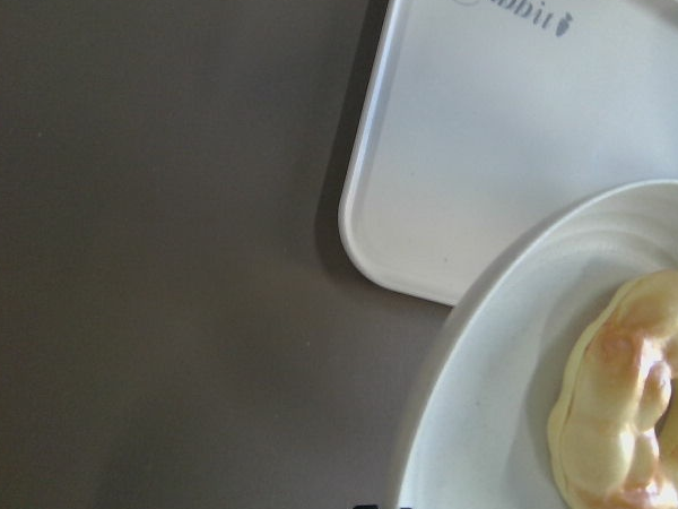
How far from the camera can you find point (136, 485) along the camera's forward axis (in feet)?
0.769

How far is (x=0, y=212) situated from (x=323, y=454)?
0.186 meters

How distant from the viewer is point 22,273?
22.0 cm

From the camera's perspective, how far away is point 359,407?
0.277 metres

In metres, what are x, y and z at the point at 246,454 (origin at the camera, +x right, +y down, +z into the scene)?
(-0.045, 0.097, 0.256)

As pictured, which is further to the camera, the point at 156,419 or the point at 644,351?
the point at 156,419

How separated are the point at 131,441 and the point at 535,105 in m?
0.282

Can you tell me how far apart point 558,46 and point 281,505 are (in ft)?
0.998

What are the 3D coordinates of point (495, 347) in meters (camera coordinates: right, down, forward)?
(0.053, 0.032, 0.178)

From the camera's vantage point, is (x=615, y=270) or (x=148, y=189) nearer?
(x=615, y=270)

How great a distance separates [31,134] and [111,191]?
0.039 m

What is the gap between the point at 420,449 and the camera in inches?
6.51

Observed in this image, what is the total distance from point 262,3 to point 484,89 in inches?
5.12

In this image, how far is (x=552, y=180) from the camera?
31.7 cm

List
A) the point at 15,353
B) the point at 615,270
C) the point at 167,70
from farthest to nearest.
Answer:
the point at 167,70
the point at 15,353
the point at 615,270

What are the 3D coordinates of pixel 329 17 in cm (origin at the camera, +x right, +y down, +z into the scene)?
(-0.5, -12.3, 27.4)

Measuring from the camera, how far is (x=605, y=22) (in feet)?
1.086

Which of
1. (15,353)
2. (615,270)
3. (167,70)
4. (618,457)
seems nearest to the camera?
(618,457)

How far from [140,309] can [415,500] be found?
14.4cm

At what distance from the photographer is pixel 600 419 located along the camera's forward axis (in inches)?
6.94

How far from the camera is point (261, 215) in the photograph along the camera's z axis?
0.261 meters

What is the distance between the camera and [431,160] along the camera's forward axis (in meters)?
0.287
